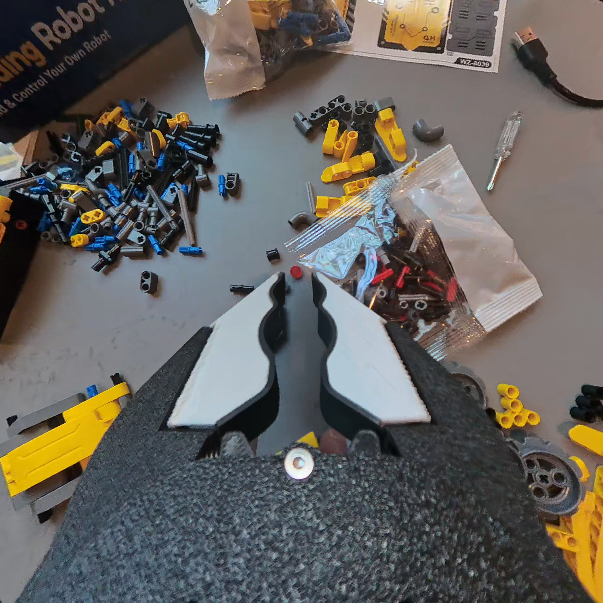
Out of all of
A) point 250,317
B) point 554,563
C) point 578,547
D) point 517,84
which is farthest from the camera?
point 517,84

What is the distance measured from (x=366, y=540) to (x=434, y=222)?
164 millimetres

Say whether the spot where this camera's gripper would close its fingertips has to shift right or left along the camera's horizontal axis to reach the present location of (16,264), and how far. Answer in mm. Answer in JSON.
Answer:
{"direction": "left", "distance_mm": 200}

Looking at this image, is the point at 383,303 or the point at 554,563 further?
the point at 383,303

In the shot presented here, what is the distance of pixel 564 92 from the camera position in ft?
0.599

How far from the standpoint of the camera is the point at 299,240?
0.178m

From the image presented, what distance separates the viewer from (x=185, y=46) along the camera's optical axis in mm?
206

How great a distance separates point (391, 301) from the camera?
0.534 feet

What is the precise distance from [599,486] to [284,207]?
10.21 inches

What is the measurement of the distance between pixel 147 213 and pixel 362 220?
0.153 metres

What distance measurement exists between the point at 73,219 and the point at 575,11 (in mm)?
411

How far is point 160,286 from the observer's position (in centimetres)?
18.0

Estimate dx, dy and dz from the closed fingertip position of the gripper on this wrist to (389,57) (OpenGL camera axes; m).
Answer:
(0.069, 0.177, -0.045)

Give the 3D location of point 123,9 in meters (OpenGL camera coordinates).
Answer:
(-0.126, 0.207, -0.179)

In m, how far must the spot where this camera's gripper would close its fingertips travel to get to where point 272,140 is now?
0.117

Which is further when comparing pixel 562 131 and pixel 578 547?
pixel 562 131

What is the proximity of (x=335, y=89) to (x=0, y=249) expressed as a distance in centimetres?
26.1

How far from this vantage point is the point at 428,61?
0.640 feet

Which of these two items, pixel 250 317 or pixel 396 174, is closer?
pixel 250 317

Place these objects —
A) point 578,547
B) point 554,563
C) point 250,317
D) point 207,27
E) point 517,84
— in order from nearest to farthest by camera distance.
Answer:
point 554,563
point 250,317
point 578,547
point 207,27
point 517,84

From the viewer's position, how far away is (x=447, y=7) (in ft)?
0.658

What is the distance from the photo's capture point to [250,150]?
0.192 metres

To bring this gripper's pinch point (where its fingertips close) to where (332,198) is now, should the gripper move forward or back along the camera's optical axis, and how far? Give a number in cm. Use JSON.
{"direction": "forward", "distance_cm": 2.5}

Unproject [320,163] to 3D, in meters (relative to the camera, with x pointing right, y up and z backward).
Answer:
(0.014, 0.103, -0.188)

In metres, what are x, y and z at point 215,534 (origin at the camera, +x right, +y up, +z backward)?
(-0.014, -0.039, -0.042)

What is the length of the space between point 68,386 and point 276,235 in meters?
0.177

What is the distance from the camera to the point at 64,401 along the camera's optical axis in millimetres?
163
